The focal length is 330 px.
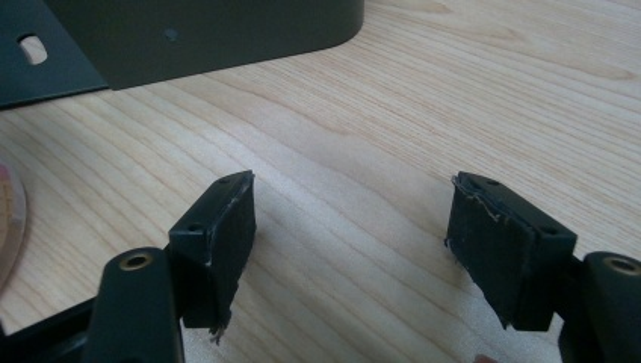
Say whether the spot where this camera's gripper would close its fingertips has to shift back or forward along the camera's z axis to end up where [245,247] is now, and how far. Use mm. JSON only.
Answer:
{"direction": "back", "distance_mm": 28}

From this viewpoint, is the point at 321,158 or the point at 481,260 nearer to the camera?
the point at 481,260

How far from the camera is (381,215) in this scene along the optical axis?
0.357 ft

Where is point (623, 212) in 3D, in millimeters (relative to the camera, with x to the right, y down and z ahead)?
(102, 10, 109)

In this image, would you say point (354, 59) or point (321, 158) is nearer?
point (321, 158)

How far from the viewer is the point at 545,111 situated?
13.0 centimetres

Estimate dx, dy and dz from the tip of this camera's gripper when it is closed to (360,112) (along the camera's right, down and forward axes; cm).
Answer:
(0.7, -3.6, 1.8)

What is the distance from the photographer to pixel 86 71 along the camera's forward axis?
0.142 meters

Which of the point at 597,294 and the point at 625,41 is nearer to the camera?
the point at 597,294

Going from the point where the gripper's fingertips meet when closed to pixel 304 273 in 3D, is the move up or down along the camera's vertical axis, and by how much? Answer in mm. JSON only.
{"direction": "down", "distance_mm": 19}

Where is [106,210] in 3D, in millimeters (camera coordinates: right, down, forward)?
(-72, 10, 111)

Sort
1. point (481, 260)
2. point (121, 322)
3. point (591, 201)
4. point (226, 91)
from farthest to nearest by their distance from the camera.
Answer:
point (226, 91)
point (591, 201)
point (481, 260)
point (121, 322)

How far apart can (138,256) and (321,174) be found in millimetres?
68

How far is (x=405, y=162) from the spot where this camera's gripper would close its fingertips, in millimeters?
28

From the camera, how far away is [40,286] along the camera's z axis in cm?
9.8

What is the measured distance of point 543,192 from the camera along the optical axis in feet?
0.369

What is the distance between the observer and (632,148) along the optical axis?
12.1cm

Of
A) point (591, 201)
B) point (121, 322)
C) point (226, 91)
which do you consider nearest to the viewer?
point (121, 322)

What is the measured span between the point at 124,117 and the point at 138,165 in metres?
0.026

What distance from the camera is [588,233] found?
105mm

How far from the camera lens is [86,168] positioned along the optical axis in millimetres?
119

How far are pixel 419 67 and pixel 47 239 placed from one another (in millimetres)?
154

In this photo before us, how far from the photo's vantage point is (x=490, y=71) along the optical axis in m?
0.141

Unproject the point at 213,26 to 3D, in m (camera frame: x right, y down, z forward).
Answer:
(-0.040, -0.060, 0.125)

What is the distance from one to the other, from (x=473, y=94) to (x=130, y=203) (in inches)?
5.42

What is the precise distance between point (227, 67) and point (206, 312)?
11.0cm
